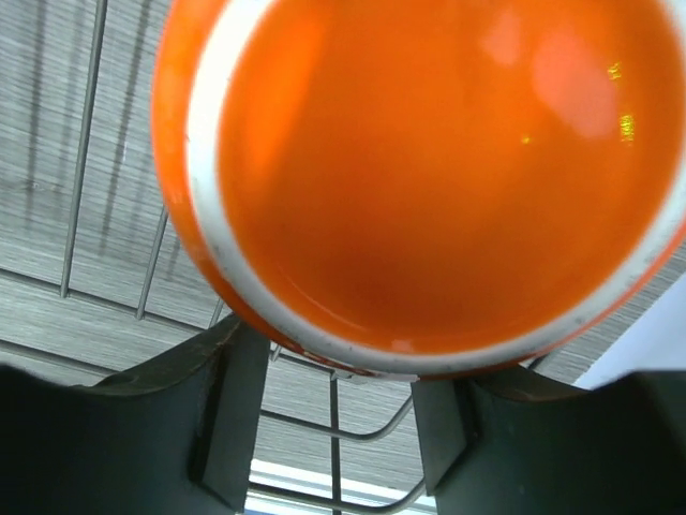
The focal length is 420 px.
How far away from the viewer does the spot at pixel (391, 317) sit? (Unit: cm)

The distance between the lens and the spot at pixel (391, 317) is 8.8 cm.

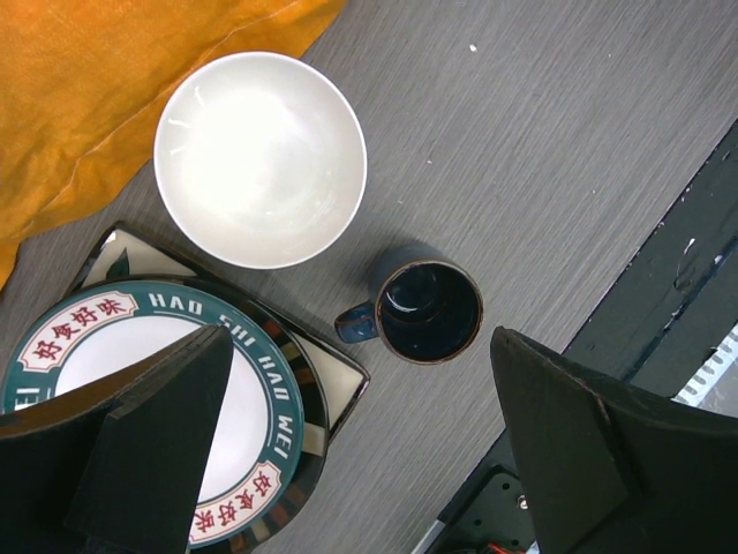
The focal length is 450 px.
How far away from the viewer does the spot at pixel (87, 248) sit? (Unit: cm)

The distance between the lens and the spot at pixel (87, 248) is 31.8 cm.

